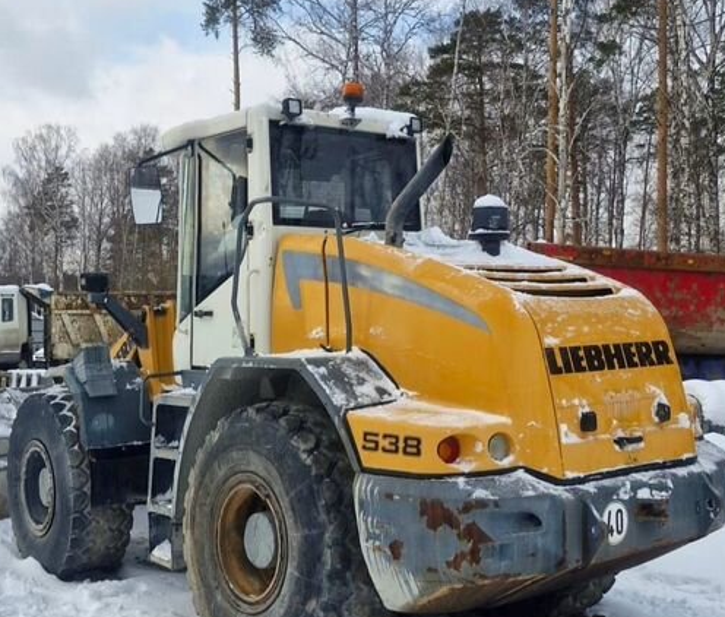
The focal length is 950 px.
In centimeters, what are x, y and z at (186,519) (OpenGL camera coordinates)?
(-89, -106, -476)

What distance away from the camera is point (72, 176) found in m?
55.9

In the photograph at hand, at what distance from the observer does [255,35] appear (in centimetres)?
2670

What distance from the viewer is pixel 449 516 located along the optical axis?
3.63 m

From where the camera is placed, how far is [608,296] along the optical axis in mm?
4489

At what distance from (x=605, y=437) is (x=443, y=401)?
0.69 meters

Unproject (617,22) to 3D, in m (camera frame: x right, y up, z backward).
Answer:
(6.56, 7.35, -24.88)

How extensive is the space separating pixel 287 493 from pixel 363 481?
45 cm

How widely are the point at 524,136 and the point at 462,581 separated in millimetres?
24739

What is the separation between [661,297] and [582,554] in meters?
8.36

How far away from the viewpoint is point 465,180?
101 ft

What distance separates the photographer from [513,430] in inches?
150

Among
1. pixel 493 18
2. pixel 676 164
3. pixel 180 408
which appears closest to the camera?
pixel 180 408

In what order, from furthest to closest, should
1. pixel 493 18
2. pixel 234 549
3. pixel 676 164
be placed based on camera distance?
pixel 493 18
pixel 676 164
pixel 234 549

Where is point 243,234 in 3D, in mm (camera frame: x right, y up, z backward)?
(-630, 390, -5046)

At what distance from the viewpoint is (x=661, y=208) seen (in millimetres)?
20318

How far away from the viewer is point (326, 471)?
13.6 ft

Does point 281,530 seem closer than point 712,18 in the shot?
Yes

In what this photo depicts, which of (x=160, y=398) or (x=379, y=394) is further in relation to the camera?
(x=160, y=398)

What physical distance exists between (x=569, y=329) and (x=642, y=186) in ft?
122

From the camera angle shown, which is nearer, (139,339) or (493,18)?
(139,339)

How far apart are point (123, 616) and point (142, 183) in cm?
245

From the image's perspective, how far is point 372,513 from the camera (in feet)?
12.5
